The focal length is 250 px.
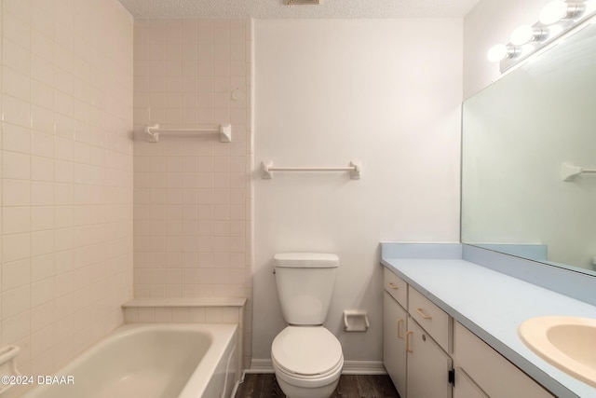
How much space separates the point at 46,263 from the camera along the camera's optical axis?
108 cm

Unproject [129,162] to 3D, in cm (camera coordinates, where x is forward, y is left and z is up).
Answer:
(163, 111, 24)

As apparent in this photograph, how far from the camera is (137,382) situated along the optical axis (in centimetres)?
137

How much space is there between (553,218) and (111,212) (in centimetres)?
226

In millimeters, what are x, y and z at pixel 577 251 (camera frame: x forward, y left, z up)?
(977, -1107, -206)

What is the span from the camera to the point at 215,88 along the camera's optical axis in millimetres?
1672

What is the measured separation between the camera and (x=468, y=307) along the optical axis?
35.8 inches

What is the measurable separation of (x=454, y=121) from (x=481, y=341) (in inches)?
56.9

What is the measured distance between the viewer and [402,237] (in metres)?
1.72

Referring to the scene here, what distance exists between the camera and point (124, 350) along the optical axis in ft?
4.67

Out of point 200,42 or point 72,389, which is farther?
point 200,42

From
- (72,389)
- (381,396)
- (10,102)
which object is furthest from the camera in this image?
(381,396)

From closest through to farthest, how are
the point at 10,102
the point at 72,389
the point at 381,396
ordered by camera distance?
the point at 10,102 → the point at 72,389 → the point at 381,396

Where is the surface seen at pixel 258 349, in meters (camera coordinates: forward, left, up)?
(1.71, 0.27, -1.04)

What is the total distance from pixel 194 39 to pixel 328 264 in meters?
1.73

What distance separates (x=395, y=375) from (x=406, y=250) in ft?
2.46

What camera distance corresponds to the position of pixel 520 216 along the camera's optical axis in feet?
4.13

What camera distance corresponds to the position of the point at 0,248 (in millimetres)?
913

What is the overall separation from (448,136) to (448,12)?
81 centimetres

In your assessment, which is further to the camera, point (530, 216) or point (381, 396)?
point (381, 396)

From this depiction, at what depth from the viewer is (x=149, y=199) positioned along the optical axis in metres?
1.66

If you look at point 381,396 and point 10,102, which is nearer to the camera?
point 10,102

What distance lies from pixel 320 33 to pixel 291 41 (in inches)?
8.4
